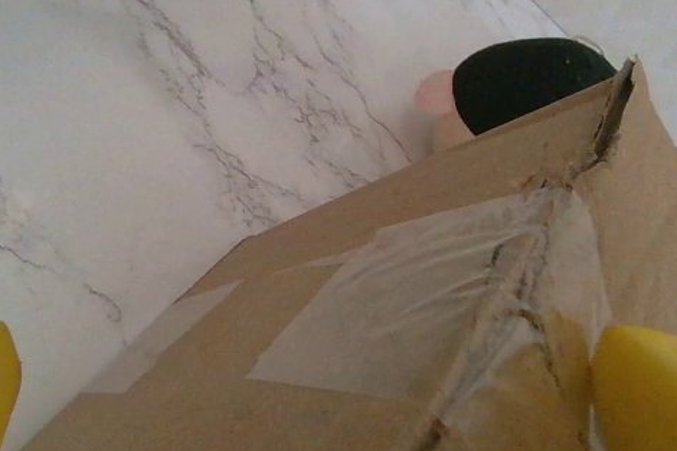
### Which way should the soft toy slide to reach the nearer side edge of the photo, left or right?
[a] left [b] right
b

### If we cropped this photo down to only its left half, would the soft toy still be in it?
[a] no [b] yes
a

